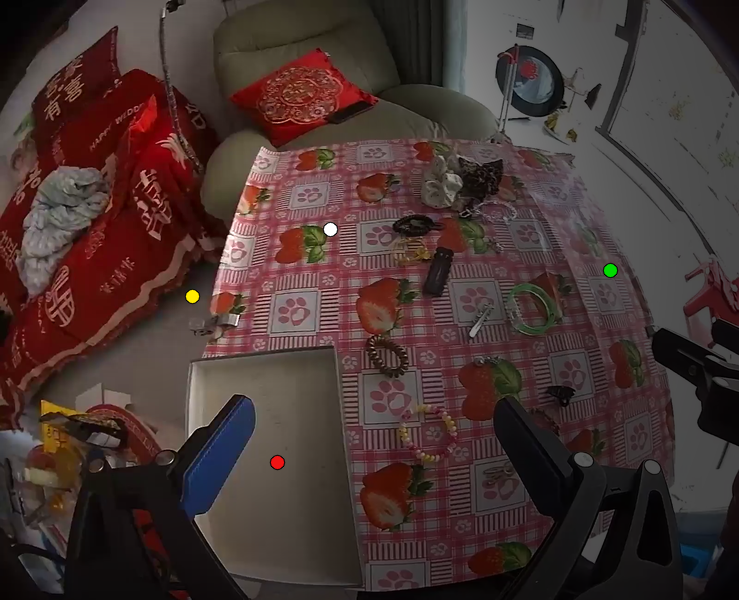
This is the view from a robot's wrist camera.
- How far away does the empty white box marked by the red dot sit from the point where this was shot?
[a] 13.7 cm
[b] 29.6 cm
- b
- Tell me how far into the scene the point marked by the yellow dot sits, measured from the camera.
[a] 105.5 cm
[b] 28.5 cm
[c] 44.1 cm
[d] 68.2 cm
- a
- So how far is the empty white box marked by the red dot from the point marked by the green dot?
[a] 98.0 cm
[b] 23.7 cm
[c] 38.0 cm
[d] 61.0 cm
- d
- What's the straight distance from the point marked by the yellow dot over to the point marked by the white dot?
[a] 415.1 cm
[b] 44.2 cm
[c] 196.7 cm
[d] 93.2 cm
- d
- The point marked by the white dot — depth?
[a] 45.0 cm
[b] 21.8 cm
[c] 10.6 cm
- a
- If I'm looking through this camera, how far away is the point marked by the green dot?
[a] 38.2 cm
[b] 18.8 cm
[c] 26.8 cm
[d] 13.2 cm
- a
